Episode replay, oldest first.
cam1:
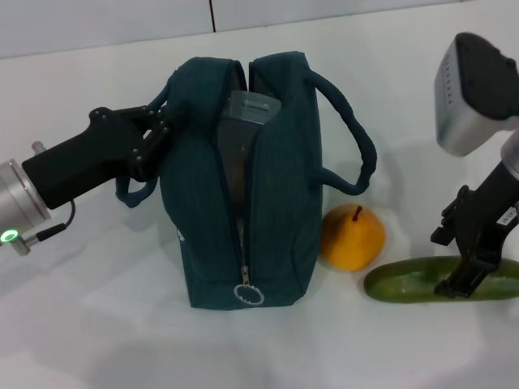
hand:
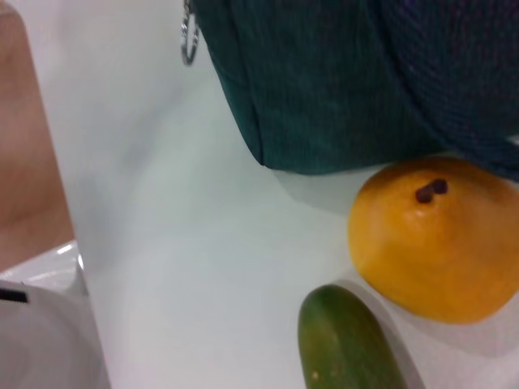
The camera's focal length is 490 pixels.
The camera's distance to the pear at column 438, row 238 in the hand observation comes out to 17.9 cm.
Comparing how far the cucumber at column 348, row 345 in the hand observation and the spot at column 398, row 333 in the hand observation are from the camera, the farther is the spot at column 398, row 333 in the hand observation.
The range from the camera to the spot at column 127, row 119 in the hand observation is 31.1 cm.
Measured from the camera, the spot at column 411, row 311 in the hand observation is 21.2 cm away.
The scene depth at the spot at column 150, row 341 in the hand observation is 27.4 cm.
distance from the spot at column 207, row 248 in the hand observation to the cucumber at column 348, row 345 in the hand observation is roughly 10.2 cm
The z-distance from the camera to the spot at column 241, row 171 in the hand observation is 27.6 cm.
